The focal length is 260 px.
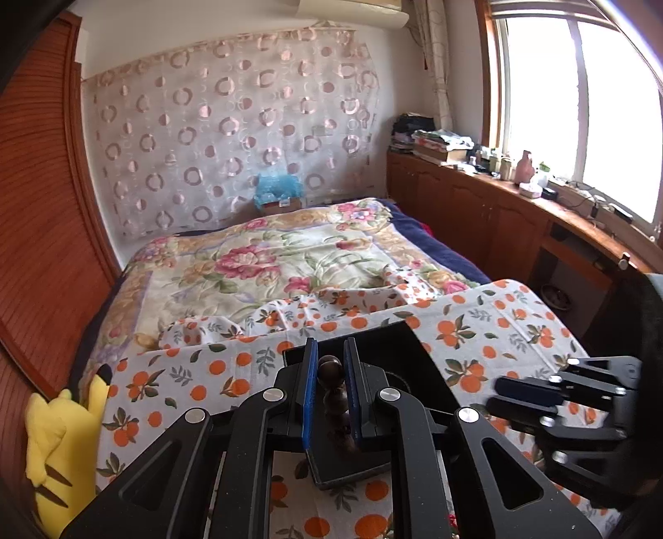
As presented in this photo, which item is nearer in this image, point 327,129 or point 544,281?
point 544,281

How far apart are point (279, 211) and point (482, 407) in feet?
5.634

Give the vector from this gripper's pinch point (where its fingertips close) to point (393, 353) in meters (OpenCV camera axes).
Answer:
(0.066, 0.041, 0.127)

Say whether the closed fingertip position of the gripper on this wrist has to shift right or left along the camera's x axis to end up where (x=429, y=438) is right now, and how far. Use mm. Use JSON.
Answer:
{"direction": "right", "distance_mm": 26}

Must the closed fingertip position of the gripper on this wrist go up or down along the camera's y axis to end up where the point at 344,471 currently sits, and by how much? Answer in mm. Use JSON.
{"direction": "down", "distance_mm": 113}

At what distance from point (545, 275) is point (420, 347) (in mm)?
1504

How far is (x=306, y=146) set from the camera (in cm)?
179.4

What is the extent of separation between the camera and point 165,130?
4.293 feet

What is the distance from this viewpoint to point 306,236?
3.827ft

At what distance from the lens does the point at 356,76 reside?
153.2 cm

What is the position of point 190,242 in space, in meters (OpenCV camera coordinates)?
(-0.724, -0.205, 1.159)

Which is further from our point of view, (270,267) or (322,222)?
(322,222)

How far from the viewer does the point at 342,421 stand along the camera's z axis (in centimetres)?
11.6

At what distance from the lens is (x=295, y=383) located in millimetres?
90

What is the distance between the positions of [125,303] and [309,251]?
2.575 ft

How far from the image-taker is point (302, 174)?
191.1 centimetres

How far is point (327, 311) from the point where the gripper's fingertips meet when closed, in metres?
0.613

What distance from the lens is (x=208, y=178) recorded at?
165.1 centimetres

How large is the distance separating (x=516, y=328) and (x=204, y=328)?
645 mm

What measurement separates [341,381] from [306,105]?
79.93 inches

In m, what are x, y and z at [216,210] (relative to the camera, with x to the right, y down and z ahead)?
(-0.903, -0.562, 1.813)

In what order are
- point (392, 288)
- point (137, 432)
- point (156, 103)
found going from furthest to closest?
1. point (156, 103)
2. point (392, 288)
3. point (137, 432)

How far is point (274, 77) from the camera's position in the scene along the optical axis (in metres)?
1.382

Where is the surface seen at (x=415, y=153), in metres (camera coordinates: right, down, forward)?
(0.653, -0.996, 1.723)

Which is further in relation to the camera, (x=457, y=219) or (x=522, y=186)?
(x=457, y=219)

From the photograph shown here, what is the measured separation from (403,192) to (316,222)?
42.62 inches

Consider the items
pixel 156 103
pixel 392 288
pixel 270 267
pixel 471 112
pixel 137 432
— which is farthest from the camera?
pixel 471 112
